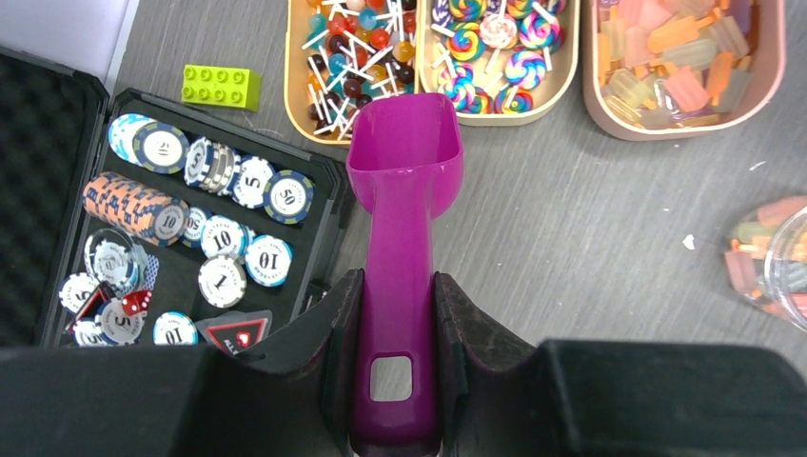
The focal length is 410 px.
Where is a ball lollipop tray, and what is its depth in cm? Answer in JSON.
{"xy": [296, 95], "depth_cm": 31.1}
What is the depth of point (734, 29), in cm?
25.6
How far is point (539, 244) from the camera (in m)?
0.310
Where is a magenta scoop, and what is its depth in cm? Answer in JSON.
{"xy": [400, 190], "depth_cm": 16.3}
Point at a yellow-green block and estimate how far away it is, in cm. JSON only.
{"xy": [221, 86], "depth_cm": 34.5}
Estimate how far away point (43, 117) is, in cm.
31.3
